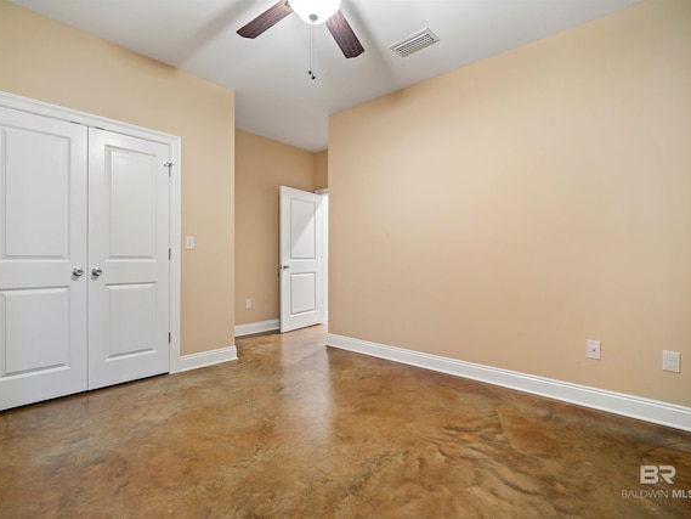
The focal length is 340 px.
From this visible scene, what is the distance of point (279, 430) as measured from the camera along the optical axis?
2.08 metres

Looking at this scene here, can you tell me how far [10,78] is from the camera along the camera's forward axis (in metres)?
2.23

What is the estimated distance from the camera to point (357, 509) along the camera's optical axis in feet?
4.71

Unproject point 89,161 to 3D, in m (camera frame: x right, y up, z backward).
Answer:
(-1.99, 0.76, -2.56)

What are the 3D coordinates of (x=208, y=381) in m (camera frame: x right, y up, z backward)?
(-1.20, -1.06, -2.90)

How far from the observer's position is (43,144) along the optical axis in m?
2.36

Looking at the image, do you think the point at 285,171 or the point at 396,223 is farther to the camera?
the point at 285,171

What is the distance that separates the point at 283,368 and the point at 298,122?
303 cm

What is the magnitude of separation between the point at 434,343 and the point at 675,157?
2189 millimetres

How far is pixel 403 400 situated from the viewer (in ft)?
8.43

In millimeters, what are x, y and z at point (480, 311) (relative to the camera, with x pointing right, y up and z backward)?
(1180, -460, -3024)

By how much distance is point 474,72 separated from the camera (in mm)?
3047

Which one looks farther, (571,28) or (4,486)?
(571,28)

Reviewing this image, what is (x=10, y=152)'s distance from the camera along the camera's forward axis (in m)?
2.22

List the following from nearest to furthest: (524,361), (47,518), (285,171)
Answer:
(47,518) < (524,361) < (285,171)

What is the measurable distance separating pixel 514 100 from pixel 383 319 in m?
2.34

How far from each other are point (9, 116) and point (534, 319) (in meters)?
4.09

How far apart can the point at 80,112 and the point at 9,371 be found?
6.33 feet

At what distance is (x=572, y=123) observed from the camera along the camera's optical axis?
2581mm

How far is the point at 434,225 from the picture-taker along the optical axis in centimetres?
331

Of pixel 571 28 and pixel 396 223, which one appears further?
pixel 396 223

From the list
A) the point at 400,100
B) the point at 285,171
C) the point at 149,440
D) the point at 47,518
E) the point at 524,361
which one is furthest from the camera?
the point at 285,171

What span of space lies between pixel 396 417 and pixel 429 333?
1.19 metres
